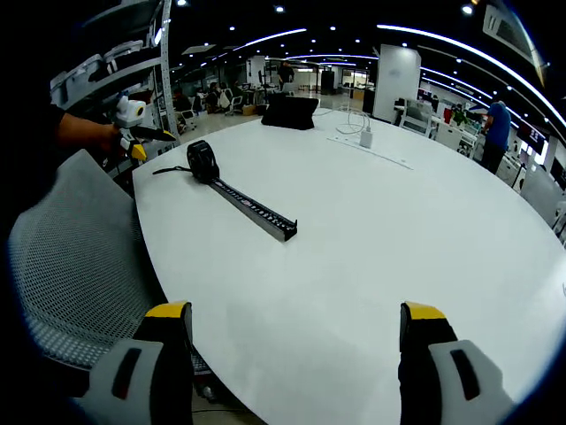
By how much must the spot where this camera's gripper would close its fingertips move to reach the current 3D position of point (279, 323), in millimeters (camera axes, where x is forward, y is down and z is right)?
(44, 46, -14)

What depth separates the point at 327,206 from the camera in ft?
1.01

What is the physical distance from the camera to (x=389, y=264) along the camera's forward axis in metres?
0.22

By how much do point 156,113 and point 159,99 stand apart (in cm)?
16.9

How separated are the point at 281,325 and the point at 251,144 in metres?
0.51

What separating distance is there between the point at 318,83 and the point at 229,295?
672.3 centimetres

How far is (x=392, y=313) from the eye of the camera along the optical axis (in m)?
0.17

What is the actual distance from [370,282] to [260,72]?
21.760 ft

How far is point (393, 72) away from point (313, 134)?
5363 millimetres

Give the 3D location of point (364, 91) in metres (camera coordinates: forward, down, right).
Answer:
(4.379, -3.762, 2.226)

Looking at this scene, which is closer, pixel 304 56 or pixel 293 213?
pixel 293 213

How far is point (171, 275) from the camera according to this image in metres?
0.20

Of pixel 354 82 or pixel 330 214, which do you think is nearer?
pixel 330 214

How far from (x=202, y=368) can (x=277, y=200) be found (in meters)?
0.27

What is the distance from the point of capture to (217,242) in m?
0.25

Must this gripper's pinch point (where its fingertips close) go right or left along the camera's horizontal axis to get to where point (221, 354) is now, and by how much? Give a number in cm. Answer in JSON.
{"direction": "left", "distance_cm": 7.2}

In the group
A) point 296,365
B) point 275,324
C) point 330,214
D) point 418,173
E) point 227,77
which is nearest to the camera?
point 296,365

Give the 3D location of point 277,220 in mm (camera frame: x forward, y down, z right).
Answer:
(264, 4, -18)

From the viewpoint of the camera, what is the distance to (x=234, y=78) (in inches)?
185.23

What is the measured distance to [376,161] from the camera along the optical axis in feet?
1.50

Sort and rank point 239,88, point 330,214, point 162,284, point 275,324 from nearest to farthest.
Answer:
1. point 275,324
2. point 162,284
3. point 330,214
4. point 239,88

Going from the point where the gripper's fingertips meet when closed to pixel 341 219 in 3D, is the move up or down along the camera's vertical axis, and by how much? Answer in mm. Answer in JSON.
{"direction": "up", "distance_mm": 60}

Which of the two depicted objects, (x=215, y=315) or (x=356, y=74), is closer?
(x=215, y=315)

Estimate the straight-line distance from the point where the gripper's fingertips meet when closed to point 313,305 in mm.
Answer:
70

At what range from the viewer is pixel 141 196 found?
356mm

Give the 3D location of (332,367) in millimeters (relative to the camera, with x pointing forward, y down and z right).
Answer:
(133, 140, 40)

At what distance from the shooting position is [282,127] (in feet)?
2.28
